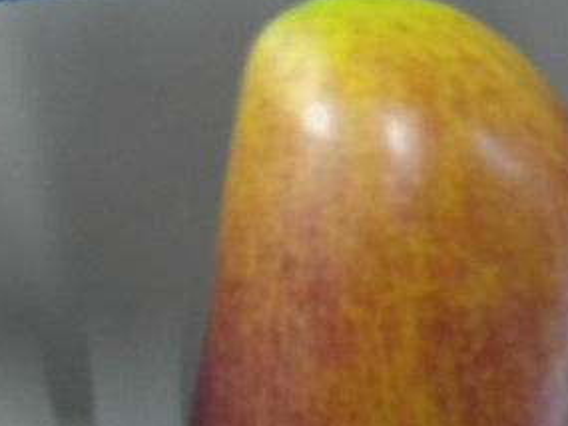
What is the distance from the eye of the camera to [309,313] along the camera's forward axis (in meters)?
0.133

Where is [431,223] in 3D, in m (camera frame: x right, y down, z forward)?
(0.020, 0.002, 0.130)

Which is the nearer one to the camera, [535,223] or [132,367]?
[535,223]

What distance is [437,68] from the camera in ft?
0.442

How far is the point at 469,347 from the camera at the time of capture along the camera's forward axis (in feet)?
0.433

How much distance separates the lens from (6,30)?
16.7 cm

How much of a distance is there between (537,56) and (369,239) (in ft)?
0.202

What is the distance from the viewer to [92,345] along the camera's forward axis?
0.566ft

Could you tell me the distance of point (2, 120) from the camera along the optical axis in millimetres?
168

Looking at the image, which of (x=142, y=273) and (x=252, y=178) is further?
(x=142, y=273)

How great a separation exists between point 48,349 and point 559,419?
0.092 meters

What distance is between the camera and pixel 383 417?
0.433 feet

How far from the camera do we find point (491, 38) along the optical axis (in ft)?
0.481

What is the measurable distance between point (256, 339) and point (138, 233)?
0.044 meters

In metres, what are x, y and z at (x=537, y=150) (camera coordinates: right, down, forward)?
(0.036, -0.009, 0.134)

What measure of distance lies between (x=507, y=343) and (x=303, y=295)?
2.9cm

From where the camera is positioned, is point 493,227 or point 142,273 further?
point 142,273

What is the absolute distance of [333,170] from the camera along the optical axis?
130 millimetres

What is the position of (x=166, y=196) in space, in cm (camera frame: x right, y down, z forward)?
(-2.2, -0.3, 17.0)

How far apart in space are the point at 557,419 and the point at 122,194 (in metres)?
0.084

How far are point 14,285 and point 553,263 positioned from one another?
0.096 meters
